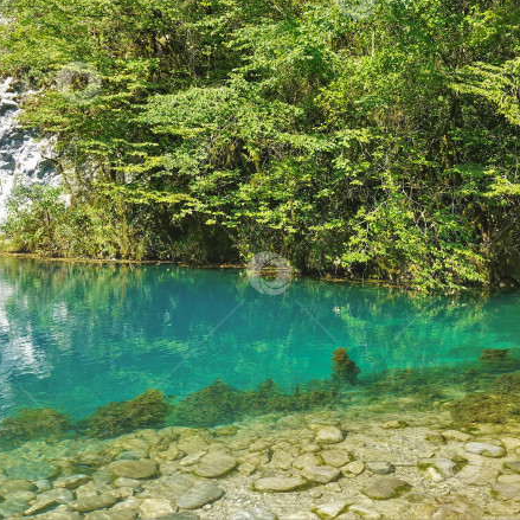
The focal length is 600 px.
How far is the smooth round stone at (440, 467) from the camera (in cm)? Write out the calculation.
Edges: (418, 460), (454, 472)
Physical size: about 25.0 cm
Apparent size = sqrt((454 - 418)^2 + (472 - 460)^2) = 38 px
Depth = focal length * physical size / apparent size = 600 * 25.0 / 38 = 394.7 cm
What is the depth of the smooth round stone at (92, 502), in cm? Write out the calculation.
Edges: (69, 508), (115, 498)
Physical size: about 28.2 cm
Apparent size = sqrt((115 - 69)^2 + (508 - 498)^2) = 47 px
Depth = focal length * physical size / apparent size = 600 * 28.2 / 47 = 360.0 cm
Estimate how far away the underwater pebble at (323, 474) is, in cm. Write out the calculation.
Edges: (301, 474), (341, 474)
Physical size: about 26.4 cm
Apparent size = 341 - 301 = 40 px
Depth = focal length * physical size / apparent size = 600 * 26.4 / 40 = 396.0 cm
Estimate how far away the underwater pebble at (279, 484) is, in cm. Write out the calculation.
Edges: (252, 483), (307, 483)
Physical size: about 34.1 cm
Apparent size = 307 - 252 = 55 px
Depth = focal length * physical size / apparent size = 600 * 34.1 / 55 = 372.0 cm
